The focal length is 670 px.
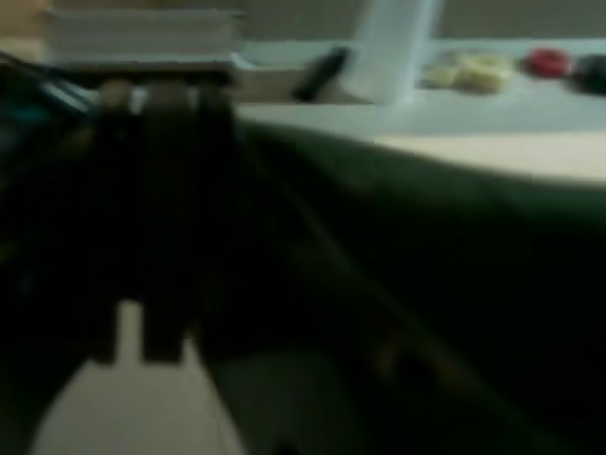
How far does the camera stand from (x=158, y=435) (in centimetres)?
39.6

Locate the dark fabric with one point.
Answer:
(458, 300)

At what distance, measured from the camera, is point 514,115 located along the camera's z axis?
713 millimetres

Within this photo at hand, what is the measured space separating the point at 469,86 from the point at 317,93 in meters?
0.16

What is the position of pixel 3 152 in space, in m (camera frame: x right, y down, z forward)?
(-0.248, -0.061, 0.518)

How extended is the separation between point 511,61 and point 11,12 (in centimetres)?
57.0

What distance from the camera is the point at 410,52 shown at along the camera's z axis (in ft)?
2.45

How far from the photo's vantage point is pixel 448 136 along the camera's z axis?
67.2cm

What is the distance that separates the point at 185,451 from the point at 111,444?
0.140 feet

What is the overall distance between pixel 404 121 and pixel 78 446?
43.7 centimetres

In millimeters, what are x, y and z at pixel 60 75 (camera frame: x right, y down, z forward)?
(-241, -151, 631)

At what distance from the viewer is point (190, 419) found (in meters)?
0.41

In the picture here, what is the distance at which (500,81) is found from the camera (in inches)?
29.69

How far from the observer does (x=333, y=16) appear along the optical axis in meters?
0.82

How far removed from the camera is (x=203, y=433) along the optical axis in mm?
405
